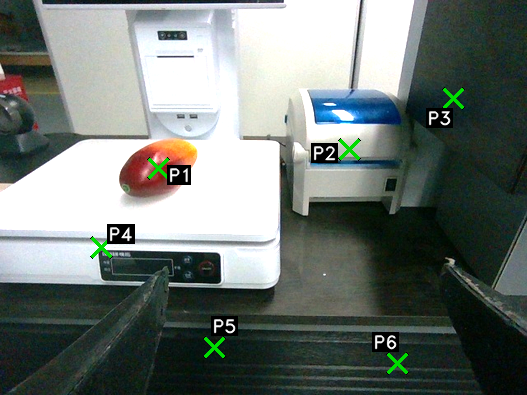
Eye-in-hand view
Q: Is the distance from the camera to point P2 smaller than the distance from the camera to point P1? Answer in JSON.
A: {"value": false}
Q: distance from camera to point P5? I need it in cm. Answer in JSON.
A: {"value_cm": 38.3}
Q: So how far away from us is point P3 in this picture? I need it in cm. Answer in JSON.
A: {"value_cm": 35.4}
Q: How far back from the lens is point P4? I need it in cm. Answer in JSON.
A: {"value_cm": 35.0}
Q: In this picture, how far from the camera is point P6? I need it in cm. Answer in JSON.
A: {"value_cm": 39.6}
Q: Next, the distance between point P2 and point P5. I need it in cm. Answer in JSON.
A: {"value_cm": 31.8}
